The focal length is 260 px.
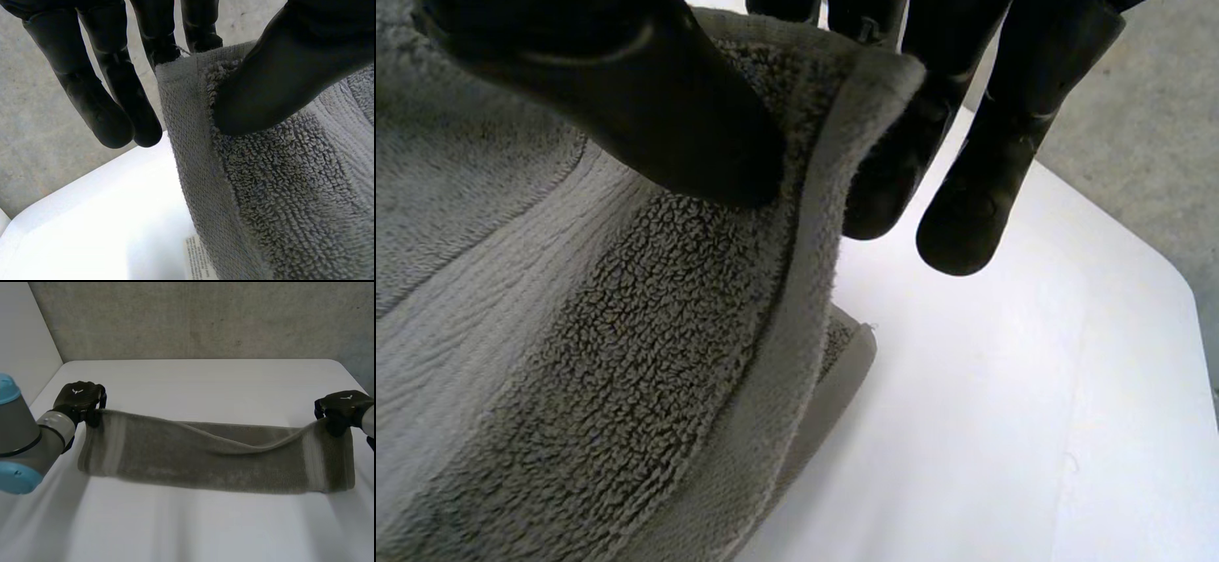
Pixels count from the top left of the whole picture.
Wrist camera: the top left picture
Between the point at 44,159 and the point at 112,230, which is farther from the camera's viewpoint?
the point at 44,159

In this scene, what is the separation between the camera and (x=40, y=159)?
22.11 inches

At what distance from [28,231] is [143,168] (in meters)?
0.233

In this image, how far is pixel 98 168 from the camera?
1.955ft

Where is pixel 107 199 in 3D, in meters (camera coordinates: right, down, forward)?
(-0.137, 0.103, 0.439)

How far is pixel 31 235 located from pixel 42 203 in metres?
0.119

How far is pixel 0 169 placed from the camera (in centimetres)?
54.2

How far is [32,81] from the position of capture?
52.6 cm

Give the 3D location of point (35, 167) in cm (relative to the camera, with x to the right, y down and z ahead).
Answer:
(-33.4, 6.1, 56.2)

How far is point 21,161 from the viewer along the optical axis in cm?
55.1

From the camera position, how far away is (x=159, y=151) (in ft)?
1.767

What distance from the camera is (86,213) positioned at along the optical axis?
1.387 feet

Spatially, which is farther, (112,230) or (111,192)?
(111,192)

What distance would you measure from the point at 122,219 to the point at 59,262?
0.095 m

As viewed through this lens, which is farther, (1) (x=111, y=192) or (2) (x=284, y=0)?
(2) (x=284, y=0)

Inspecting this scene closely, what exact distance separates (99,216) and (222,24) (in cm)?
51.2

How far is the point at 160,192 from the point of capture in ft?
1.286
